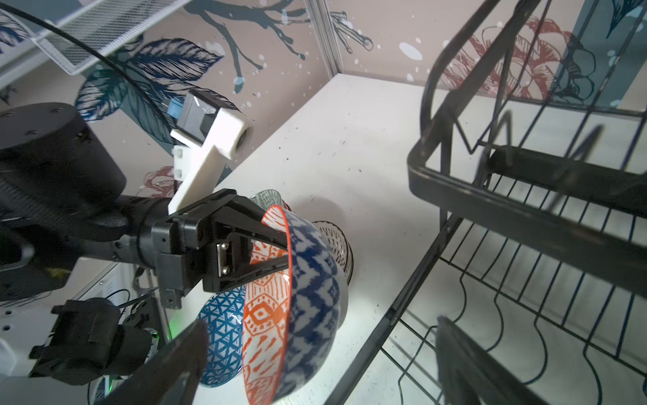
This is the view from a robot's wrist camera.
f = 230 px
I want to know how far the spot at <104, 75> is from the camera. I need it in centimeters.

44.9 centimeters.

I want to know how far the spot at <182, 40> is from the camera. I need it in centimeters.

50.0 centimeters.

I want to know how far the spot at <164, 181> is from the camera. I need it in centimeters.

59.6 centimeters.

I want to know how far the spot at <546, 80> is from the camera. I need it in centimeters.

40.0 centimeters.

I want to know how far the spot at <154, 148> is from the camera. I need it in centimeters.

55.2 centimeters.

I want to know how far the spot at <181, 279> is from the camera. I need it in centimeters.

16.4 centimeters.

